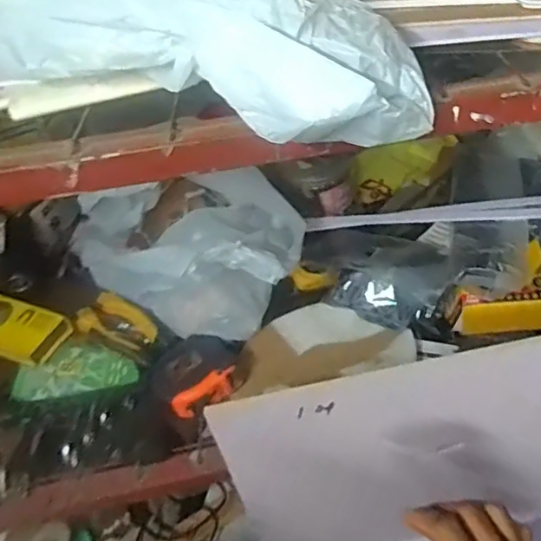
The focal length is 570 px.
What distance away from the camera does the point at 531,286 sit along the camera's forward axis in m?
0.620

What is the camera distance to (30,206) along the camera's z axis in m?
0.784

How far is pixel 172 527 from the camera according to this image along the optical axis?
970 mm

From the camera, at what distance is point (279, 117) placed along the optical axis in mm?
296

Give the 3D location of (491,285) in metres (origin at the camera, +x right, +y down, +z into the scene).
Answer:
(0.233, 0.014, 0.580)

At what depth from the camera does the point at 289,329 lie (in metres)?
0.712

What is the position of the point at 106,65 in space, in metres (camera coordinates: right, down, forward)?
(-0.095, -0.126, 0.352)

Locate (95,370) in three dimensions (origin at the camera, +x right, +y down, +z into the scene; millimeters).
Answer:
(-165, 87, 691)

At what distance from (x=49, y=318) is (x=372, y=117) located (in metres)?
0.494

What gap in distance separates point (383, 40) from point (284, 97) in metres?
0.073

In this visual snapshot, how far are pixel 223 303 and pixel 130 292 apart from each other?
0.330 feet

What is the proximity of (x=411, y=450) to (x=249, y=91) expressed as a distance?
1.582 ft

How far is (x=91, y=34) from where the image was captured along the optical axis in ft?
1.154

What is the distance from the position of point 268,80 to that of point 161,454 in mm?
456

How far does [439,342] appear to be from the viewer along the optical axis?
67.3 centimetres

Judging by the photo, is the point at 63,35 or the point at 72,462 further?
the point at 72,462

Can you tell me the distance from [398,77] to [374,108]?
43 mm

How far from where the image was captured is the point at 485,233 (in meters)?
0.676

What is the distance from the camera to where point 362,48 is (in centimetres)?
29.8
